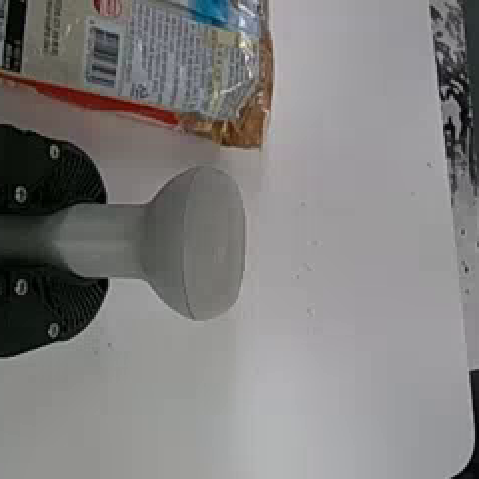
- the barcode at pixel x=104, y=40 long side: 3.0 centimeters.
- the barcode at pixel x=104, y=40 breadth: 1.7 centimeters.
